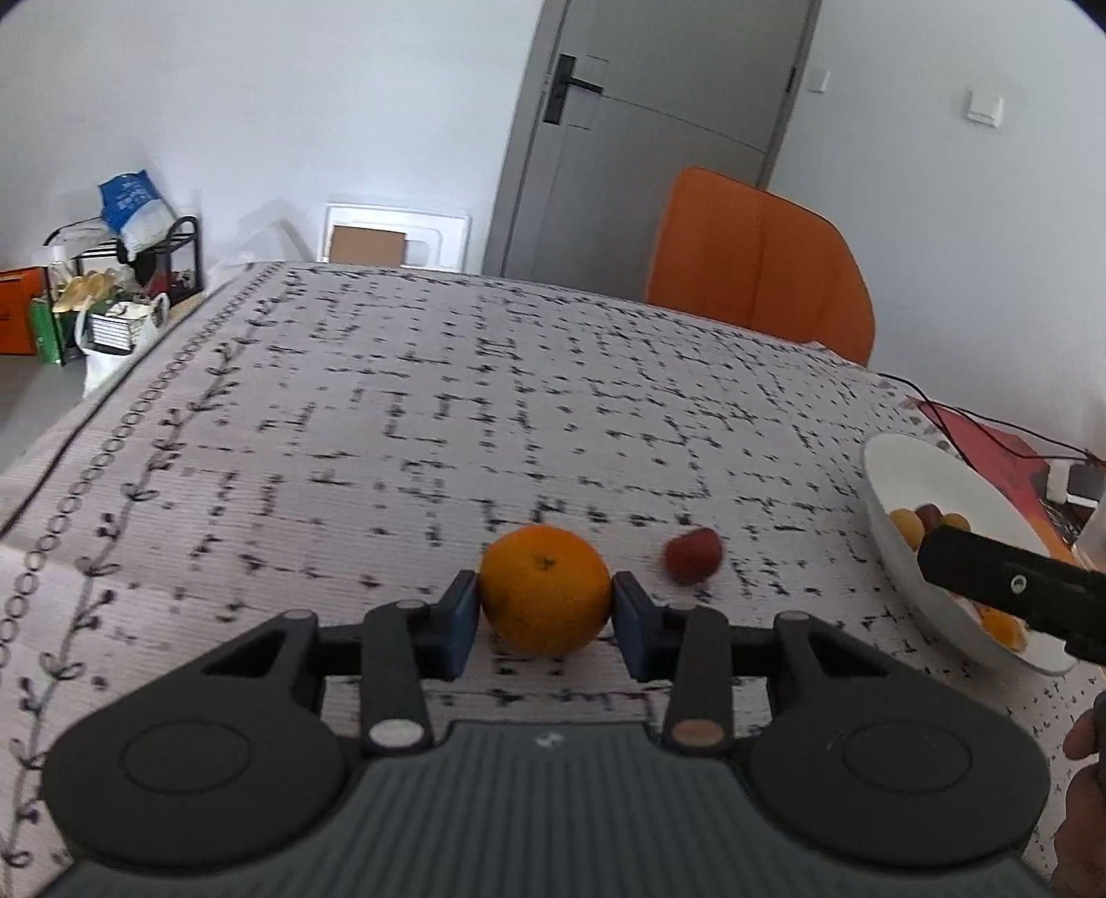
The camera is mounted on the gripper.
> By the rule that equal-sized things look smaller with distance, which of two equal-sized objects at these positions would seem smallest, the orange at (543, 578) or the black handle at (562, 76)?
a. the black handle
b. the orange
a.
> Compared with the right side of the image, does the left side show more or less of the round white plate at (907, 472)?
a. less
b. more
a.
